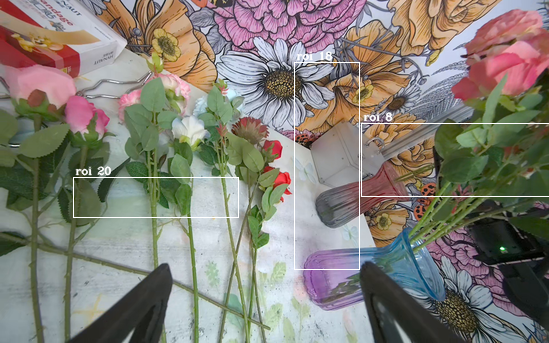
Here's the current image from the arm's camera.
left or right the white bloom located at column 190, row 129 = left
